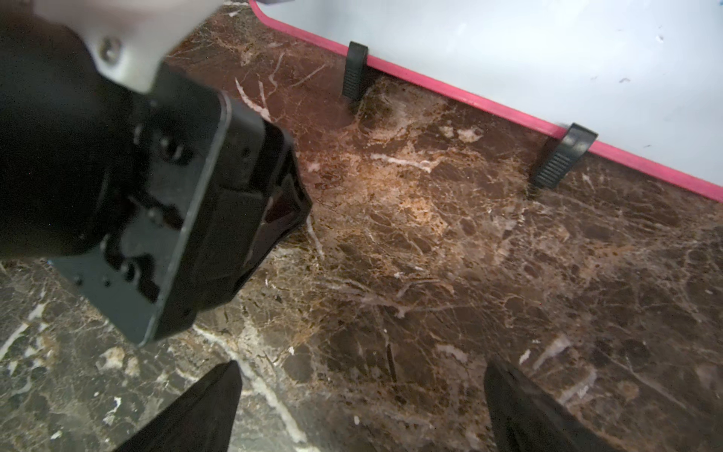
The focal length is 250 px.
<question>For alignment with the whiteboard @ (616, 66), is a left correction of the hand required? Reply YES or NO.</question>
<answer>NO</answer>
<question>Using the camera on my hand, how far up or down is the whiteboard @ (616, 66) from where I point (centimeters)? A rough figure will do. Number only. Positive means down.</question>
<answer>-10</answer>
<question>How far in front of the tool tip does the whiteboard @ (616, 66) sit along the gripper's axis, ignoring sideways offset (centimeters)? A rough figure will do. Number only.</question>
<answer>8</answer>
